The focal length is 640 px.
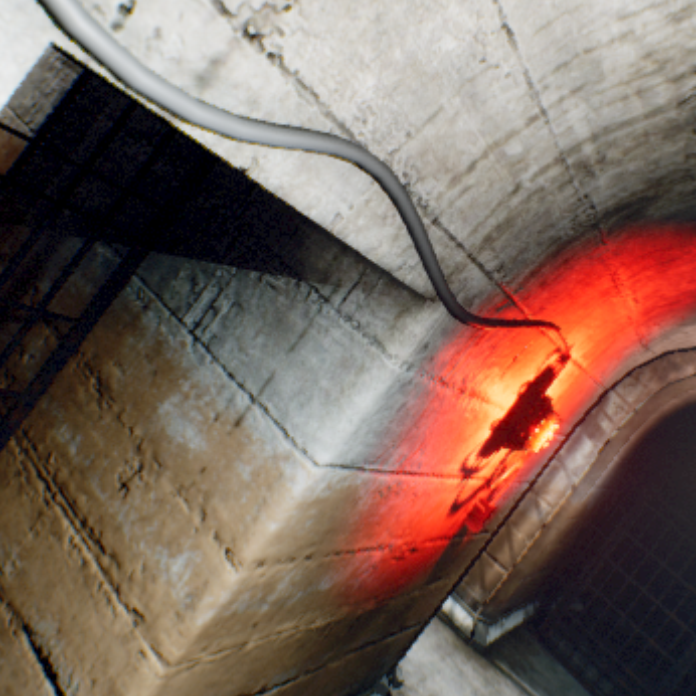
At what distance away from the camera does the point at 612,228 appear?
5.97ft

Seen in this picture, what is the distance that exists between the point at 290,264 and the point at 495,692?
4.27 meters

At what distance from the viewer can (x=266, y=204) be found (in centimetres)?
203

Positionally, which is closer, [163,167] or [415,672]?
[163,167]

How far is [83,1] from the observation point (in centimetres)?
73

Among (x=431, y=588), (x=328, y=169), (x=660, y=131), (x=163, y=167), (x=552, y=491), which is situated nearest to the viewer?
(x=328, y=169)

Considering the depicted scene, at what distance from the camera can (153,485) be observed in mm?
2004

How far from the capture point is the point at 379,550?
8.05 feet

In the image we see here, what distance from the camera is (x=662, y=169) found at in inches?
61.4

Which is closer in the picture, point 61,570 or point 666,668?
point 61,570

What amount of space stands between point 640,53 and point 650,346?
238 centimetres

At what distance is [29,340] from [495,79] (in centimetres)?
193

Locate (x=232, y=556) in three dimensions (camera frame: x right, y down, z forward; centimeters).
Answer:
(-28, 54, 181)

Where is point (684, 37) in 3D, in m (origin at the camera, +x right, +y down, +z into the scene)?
(0.64, -0.60, 1.11)

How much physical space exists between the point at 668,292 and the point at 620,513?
5.55 metres

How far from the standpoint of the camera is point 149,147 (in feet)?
7.73

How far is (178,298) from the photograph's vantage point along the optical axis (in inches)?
83.6

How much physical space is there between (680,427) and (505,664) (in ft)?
10.0

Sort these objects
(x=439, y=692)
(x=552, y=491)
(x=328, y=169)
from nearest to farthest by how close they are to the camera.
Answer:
1. (x=328, y=169)
2. (x=439, y=692)
3. (x=552, y=491)

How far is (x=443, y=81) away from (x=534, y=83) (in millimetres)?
211

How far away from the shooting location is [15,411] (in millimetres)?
2287

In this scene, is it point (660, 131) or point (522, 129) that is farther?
point (660, 131)

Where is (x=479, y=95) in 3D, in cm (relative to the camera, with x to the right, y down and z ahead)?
(25, -47, 114)
